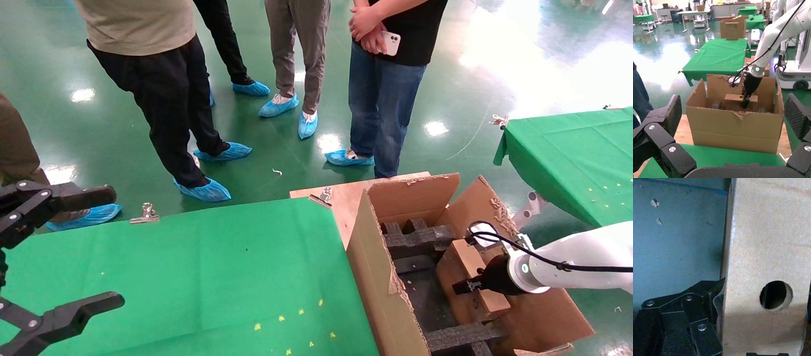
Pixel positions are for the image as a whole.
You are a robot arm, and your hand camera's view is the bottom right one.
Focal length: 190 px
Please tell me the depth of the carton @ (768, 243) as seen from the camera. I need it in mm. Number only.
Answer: 107
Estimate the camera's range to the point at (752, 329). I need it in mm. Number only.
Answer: 114
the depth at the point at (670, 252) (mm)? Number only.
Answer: 243
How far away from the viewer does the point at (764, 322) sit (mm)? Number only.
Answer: 114
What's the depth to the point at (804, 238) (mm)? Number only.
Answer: 107
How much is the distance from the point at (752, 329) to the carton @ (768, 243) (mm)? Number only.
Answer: 53
